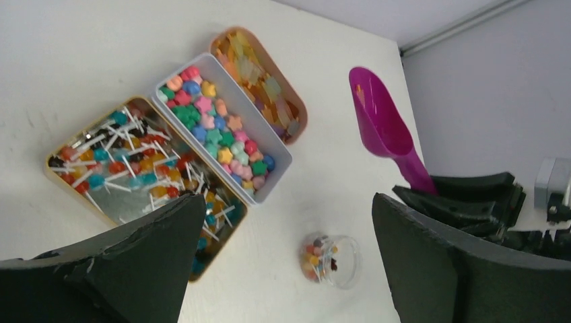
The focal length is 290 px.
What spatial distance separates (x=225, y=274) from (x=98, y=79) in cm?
28.4

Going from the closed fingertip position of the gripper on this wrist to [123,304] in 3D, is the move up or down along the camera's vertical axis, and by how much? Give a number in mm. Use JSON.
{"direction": "down", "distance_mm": 20}

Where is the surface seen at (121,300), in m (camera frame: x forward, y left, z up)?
(0.078, 0.046, -0.037)

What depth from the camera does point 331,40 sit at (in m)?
0.624

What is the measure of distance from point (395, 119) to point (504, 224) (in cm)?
16.1

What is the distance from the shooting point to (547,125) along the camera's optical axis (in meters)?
0.687

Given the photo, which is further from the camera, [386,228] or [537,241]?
[537,241]

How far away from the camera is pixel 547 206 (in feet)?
0.905

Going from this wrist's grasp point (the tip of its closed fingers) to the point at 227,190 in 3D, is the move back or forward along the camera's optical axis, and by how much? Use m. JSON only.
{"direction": "forward", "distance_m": 0.230}

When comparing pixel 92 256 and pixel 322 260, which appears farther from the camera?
pixel 322 260

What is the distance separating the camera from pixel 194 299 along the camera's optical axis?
0.360 m

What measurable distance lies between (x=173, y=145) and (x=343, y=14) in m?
0.484

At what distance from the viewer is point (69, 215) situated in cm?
29.4

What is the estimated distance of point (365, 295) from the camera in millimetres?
566

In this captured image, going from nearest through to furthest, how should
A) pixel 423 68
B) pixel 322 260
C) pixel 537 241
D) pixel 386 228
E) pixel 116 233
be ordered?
pixel 116 233
pixel 386 228
pixel 537 241
pixel 322 260
pixel 423 68

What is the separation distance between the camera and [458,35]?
804 millimetres

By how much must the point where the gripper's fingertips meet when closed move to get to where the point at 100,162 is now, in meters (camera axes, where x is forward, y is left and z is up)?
(0.157, 0.199, 0.020)

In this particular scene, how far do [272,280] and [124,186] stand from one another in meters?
0.245

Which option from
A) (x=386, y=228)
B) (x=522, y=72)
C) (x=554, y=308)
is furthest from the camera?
(x=522, y=72)

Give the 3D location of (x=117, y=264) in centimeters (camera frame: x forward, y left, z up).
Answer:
(7.6, 4.5, -2.7)

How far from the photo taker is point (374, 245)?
23.94 inches

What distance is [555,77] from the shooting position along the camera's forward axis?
66.8 cm

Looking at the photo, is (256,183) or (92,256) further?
(256,183)

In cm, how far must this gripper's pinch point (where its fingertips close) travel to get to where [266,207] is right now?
30.8

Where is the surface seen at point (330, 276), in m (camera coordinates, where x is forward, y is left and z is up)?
(0.493, -0.068, -0.189)

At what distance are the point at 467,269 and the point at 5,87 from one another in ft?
1.283

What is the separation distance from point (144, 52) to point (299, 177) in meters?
0.294
